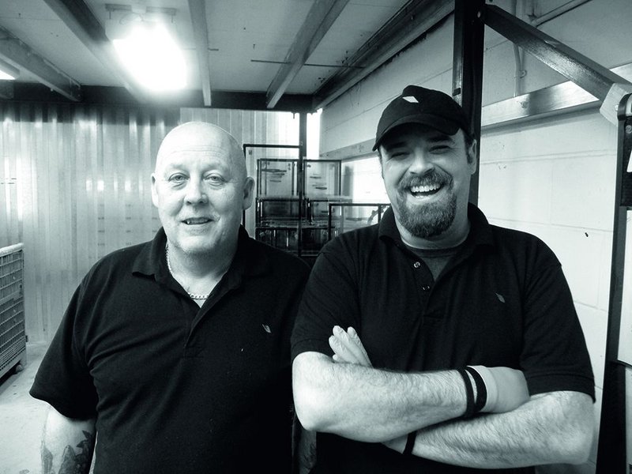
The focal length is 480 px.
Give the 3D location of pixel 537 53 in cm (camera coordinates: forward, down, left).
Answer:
(158, -60, -72)

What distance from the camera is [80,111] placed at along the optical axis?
5.32m

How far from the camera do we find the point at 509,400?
108 centimetres

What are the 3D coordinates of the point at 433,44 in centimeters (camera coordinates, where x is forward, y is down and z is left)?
(288, -115, -70)

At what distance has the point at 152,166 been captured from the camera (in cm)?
551

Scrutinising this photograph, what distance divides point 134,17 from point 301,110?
9.09ft

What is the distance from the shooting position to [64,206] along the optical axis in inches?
213

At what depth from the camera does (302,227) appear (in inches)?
161

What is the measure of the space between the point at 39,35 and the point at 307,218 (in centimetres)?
252

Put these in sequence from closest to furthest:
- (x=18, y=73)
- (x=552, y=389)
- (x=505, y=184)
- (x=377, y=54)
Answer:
1. (x=552, y=389)
2. (x=505, y=184)
3. (x=377, y=54)
4. (x=18, y=73)

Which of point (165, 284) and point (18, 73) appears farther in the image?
point (18, 73)

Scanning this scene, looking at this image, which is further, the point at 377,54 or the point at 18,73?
the point at 18,73

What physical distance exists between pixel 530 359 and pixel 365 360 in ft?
1.28

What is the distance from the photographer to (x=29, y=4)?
2.88 m

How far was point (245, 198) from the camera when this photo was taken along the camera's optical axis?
60.1 inches

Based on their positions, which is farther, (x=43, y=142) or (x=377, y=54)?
(x=43, y=142)

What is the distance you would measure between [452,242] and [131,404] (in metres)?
0.98

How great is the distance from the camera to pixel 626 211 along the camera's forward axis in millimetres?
1058

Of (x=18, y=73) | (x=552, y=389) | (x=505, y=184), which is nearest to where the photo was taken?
(x=552, y=389)

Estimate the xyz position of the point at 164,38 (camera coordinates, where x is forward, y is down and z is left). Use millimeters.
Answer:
(3002, -1236, 941)

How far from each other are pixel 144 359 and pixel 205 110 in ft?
15.2

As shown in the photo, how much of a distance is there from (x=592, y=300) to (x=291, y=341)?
1.10 m

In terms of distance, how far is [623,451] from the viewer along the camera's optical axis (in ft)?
3.55
